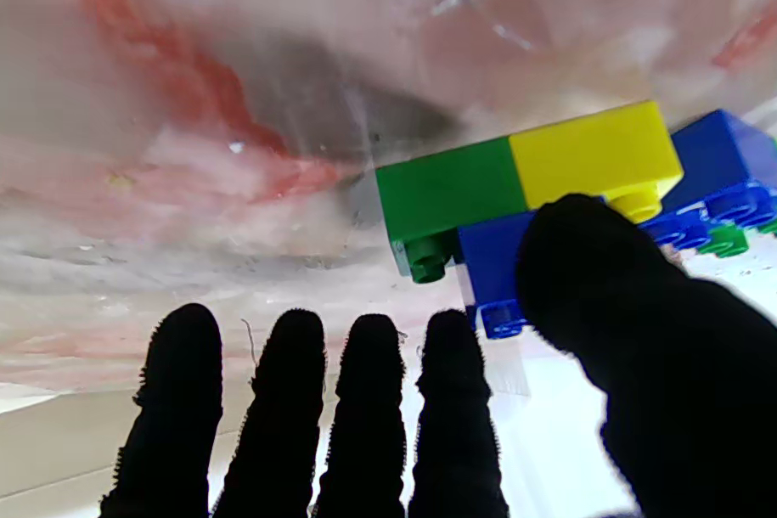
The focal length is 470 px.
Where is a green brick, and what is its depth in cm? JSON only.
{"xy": [450, 192], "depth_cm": 11.0}
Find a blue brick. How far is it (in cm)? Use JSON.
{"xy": [498, 258], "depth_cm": 10.6}
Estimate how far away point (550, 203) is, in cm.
8.7
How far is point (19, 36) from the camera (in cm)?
6.7
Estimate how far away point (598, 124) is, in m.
0.105
